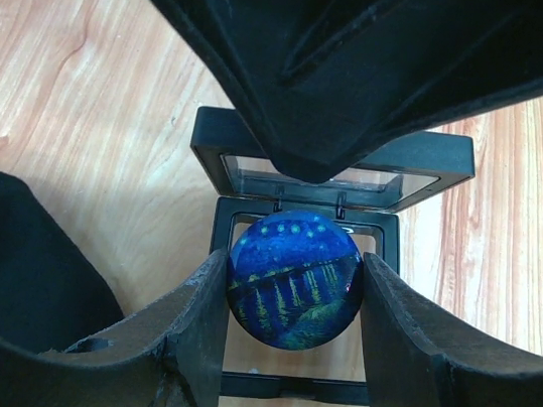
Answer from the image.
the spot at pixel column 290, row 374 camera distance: 16 cm.
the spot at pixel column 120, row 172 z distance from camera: 19 cm.
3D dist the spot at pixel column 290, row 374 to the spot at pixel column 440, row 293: 7 cm.
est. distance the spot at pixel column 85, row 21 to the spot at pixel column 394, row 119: 19 cm.
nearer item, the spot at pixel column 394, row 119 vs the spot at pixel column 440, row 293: The spot at pixel column 394, row 119.
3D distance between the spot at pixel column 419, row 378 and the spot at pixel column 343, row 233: 7 cm.
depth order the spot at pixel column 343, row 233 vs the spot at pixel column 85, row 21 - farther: The spot at pixel column 85, row 21.
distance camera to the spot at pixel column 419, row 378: 7 cm.
